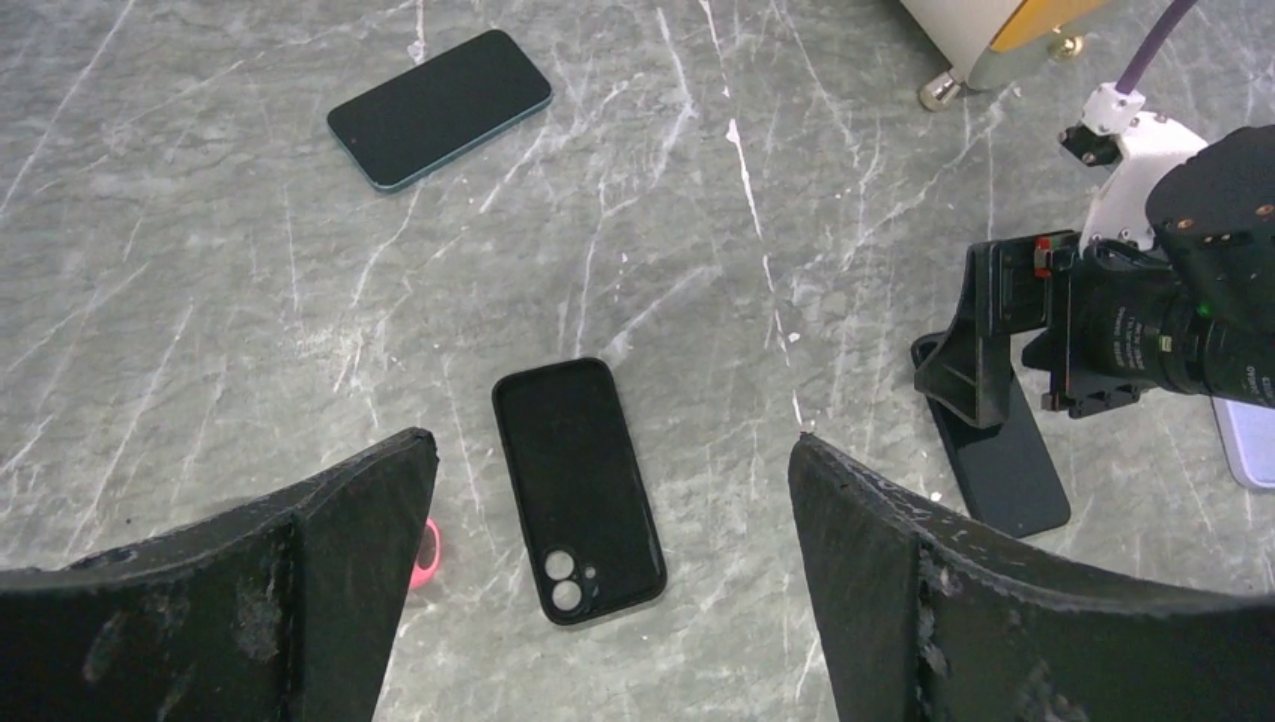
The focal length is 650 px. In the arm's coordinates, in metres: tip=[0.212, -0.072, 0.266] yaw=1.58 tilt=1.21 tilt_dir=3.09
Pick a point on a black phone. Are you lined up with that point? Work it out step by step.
Black phone: at (997, 458)
Where the gripper would land if lowered vertically: (552, 523)
Offset right in the picture ≈ 0.298 m
Offset up in the picture ≈ 0.048 m
Picture right, in the arm's axes = (cos(yaw), sin(yaw)) = (cos(1.58), sin(1.58)) = (-0.009, 1.000)
Picture up, in the arm's axes = (-sin(yaw), cos(yaw)) = (-1.000, -0.009)
Move = offset right * picture right + offset up * picture up = 0.298 * (-0.009, 1.000) + 0.048 * (-1.000, -0.009) = (-0.051, 0.298) m
Target = tip + move = (0.212, -0.072) + (-0.051, 0.298) = (0.161, 0.226) m
Distance to move = sqrt((-0.051)^2 + 0.298^2) = 0.302 m
Lined up (within 0.02 m)? 0.302 >= 0.02, so no
